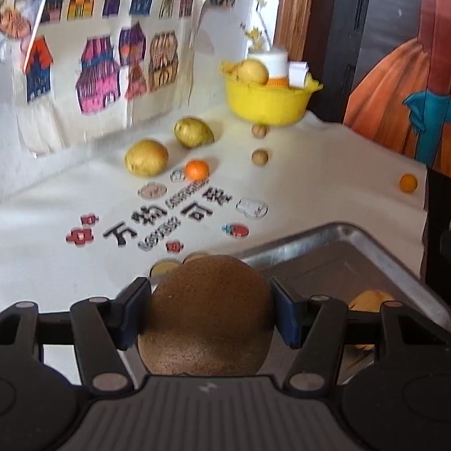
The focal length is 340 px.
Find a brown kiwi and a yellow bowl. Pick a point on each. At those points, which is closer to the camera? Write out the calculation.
Brown kiwi: at (209, 319), depth ~ 11.7 cm
Yellow bowl: at (259, 104), depth ~ 62.8 cm
Depths: 11.7 < 62.8
Closer to the camera: brown kiwi
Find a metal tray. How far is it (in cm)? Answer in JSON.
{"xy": [340, 261], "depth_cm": 36.0}
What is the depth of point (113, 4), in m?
0.399
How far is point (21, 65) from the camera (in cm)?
33.6
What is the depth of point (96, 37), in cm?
40.7
